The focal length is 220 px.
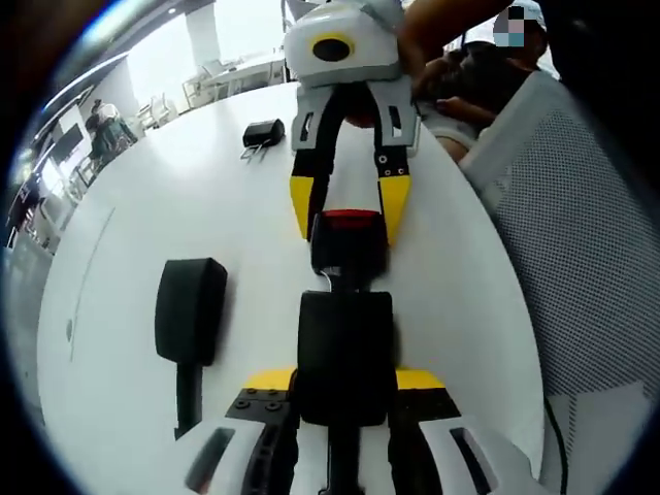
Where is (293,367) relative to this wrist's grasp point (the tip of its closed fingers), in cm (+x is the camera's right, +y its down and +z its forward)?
(-3.3, 0.8, 0.8)

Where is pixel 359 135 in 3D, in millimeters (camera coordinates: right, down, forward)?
(25, -164, 249)

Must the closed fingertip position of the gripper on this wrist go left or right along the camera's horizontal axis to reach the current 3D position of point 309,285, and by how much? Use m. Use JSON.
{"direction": "left", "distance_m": 0.024}

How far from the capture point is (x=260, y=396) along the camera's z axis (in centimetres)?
7.4

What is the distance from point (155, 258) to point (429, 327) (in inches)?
10.16

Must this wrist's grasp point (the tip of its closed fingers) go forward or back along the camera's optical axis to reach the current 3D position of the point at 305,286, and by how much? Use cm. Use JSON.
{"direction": "forward", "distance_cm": 3.5}

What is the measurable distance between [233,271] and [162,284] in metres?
0.059

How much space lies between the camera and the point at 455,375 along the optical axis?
117 mm

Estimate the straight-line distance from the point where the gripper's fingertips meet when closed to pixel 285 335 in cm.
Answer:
4.4

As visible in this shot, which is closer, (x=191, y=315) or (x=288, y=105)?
(x=191, y=315)

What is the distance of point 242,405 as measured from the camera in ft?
0.215

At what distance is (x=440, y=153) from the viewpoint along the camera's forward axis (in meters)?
0.234

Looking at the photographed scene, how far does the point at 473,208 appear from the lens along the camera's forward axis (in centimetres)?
18.6

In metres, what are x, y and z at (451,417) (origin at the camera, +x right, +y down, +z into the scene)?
(0.040, 0.056, 0.057)

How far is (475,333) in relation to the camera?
0.425 feet

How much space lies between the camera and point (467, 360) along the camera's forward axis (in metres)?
0.121

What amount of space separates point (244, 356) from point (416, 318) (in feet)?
0.387

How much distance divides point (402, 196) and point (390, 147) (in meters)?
0.035

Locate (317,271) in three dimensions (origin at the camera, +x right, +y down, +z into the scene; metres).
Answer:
(-0.015, 0.007, 0.147)

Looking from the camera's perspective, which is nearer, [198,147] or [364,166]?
[364,166]

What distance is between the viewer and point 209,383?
11.6 cm

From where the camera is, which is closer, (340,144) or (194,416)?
(194,416)

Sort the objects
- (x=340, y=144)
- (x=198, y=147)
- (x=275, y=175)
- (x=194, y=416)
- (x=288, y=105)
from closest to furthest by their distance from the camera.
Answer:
(x=194, y=416), (x=275, y=175), (x=340, y=144), (x=198, y=147), (x=288, y=105)

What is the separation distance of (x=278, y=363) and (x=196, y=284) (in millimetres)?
75

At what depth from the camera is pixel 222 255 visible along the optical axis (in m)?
0.165

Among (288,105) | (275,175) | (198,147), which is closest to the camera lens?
(275,175)
